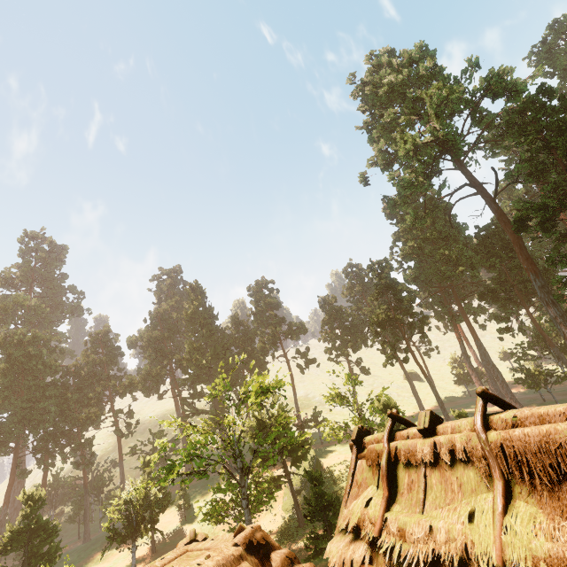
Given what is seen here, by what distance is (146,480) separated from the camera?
30141mm

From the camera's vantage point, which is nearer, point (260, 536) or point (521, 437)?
point (521, 437)

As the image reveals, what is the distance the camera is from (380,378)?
77.3 meters

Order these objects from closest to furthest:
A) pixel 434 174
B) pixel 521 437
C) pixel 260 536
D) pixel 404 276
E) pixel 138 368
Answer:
pixel 521 437
pixel 260 536
pixel 434 174
pixel 404 276
pixel 138 368

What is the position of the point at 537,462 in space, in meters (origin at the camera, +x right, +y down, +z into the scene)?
(2.94, 2.07, 3.28)

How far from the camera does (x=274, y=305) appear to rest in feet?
176

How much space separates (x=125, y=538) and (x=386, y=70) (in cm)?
5963

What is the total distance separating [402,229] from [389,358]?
22456 millimetres

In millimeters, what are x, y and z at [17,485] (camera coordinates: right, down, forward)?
(-42903, 32624, 45688)

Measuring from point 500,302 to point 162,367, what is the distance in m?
51.9

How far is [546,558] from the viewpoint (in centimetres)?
273

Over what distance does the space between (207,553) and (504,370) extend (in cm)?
8050

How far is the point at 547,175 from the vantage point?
95.9 ft

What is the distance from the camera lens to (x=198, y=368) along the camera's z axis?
50656 millimetres

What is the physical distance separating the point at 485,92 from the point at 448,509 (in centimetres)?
3823

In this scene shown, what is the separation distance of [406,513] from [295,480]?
33789mm

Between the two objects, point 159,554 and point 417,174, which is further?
point 417,174

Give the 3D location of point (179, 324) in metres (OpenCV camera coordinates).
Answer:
(-22.01, 8.71, 59.94)

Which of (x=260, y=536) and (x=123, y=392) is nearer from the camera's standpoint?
(x=260, y=536)

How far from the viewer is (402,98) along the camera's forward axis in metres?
37.1

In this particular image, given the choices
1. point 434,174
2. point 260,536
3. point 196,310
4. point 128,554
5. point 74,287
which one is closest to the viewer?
point 260,536

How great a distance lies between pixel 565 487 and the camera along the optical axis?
9.95 ft

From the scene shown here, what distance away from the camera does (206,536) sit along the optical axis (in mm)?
9219
